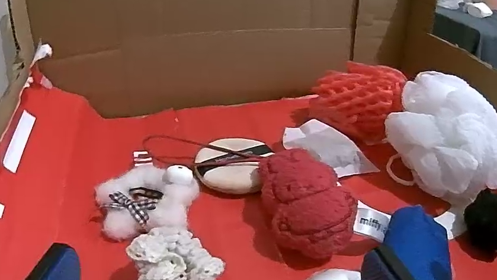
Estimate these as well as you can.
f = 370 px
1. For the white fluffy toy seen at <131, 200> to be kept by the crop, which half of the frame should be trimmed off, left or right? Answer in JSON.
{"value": "right"}
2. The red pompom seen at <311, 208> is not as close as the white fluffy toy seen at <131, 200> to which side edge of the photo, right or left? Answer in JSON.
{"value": "left"}
